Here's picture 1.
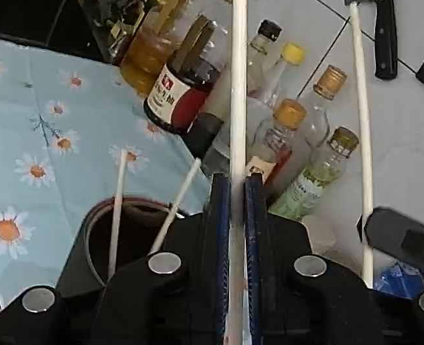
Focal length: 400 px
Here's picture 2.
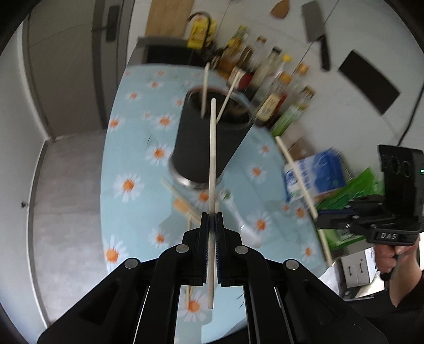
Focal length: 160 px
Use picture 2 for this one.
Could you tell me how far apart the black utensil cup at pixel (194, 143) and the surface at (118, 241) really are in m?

approximately 0.204 m

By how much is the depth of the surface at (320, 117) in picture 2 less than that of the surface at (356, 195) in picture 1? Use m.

0.139 m

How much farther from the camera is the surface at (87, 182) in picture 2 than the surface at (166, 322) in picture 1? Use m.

0.969 m

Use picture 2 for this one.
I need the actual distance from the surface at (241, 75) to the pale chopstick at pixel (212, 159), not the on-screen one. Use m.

approximately 0.554 m

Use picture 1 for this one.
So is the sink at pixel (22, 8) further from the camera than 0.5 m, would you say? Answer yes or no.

yes

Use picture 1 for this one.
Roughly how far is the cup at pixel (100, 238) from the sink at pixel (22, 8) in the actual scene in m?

approximately 0.749 m

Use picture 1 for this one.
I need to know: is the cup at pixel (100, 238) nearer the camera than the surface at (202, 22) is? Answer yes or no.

yes

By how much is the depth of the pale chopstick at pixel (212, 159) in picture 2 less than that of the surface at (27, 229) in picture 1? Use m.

0.262 m

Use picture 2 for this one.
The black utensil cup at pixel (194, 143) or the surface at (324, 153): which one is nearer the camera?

the black utensil cup at pixel (194, 143)

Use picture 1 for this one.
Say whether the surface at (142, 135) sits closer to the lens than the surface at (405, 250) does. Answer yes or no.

no

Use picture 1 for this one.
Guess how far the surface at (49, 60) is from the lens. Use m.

approximately 0.654 m

